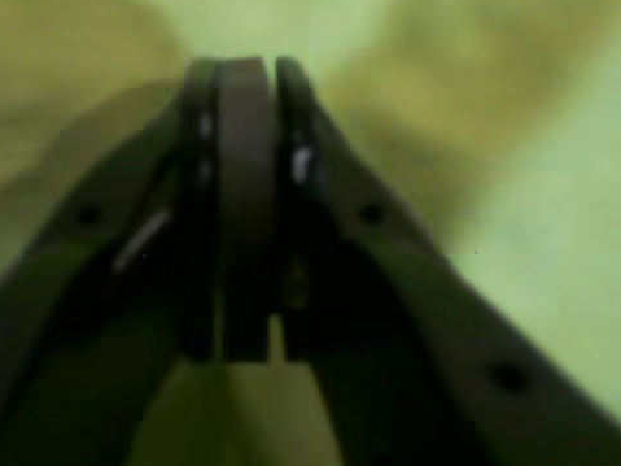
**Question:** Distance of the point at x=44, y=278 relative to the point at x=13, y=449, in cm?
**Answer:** 1.9 centimeters

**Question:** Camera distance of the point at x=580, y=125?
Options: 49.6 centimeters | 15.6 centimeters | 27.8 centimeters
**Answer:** 15.6 centimeters

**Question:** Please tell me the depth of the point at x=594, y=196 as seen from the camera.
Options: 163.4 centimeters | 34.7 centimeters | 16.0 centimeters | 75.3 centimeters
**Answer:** 16.0 centimeters

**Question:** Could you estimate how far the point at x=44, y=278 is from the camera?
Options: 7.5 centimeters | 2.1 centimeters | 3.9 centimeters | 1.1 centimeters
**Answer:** 7.5 centimeters

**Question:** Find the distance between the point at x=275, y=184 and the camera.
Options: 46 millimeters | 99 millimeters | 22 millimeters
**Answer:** 99 millimeters

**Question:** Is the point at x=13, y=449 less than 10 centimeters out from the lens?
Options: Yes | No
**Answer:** Yes

